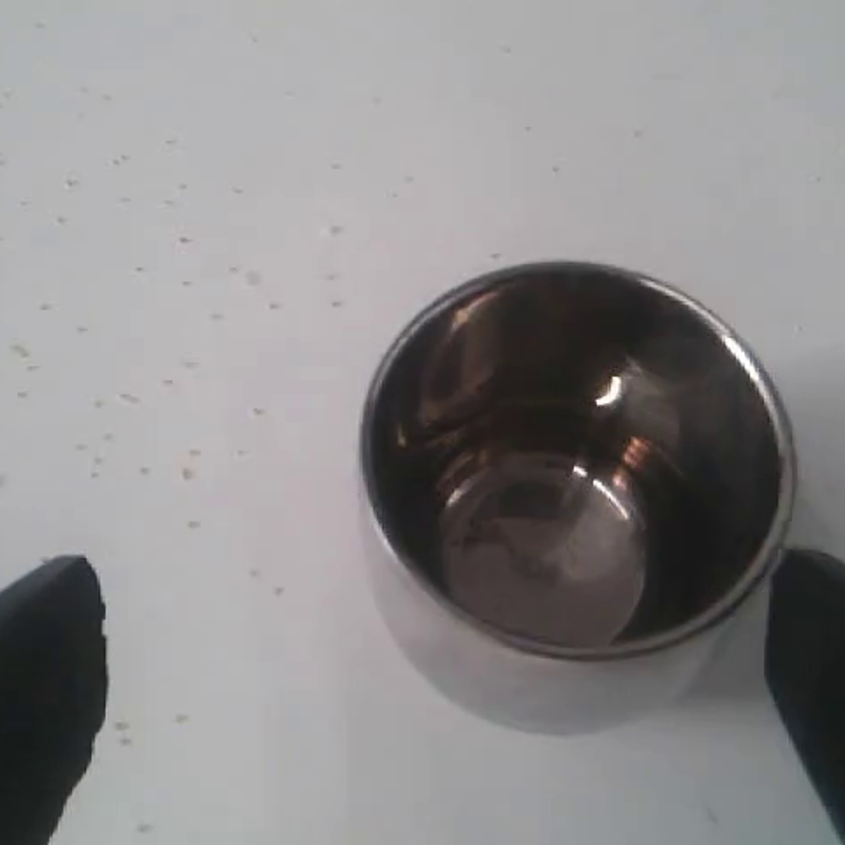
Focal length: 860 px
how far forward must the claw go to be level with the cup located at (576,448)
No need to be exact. 9 centimetres
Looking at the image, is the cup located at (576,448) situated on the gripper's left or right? right
